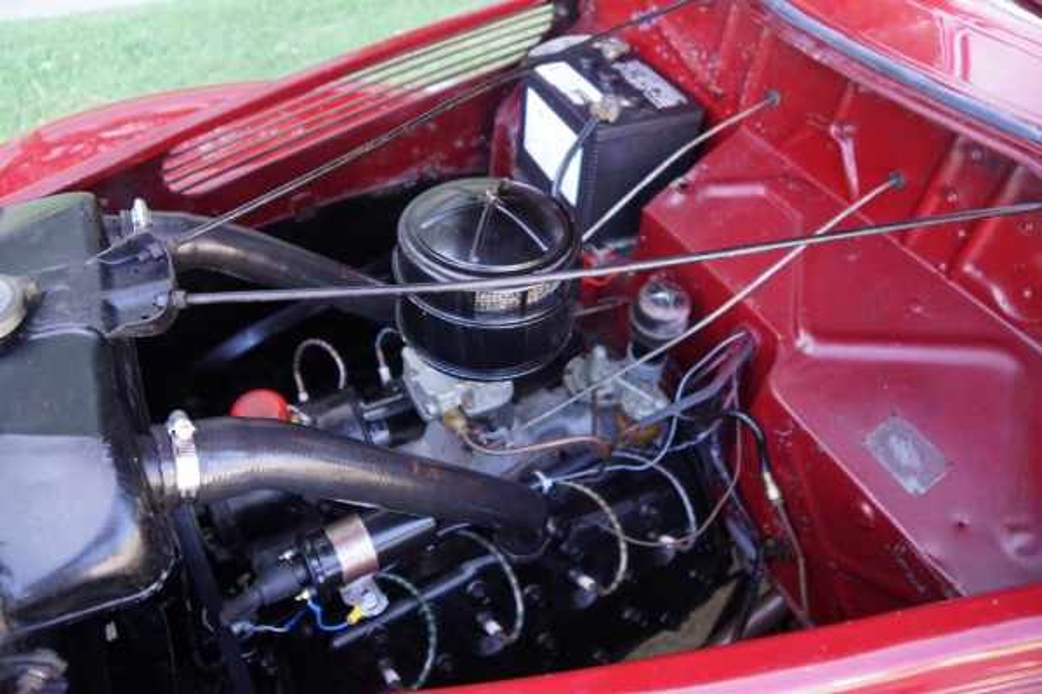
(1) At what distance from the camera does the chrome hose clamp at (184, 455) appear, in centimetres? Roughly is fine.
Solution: 79 centimetres
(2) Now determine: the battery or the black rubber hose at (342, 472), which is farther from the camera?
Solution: The battery
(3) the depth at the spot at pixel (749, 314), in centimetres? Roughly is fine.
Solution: 114 centimetres
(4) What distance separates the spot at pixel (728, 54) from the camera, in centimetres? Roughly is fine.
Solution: 125 centimetres
